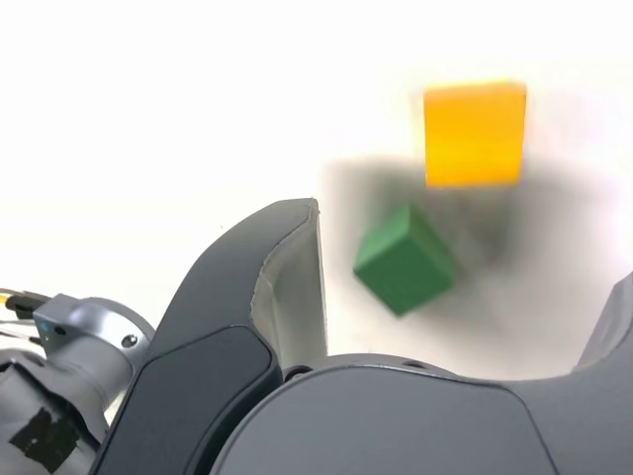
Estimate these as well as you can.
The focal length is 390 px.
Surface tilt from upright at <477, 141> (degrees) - 89°
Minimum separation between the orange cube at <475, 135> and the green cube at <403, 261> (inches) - 1.0 in
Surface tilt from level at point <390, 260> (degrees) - 1°
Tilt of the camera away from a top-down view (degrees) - 32°
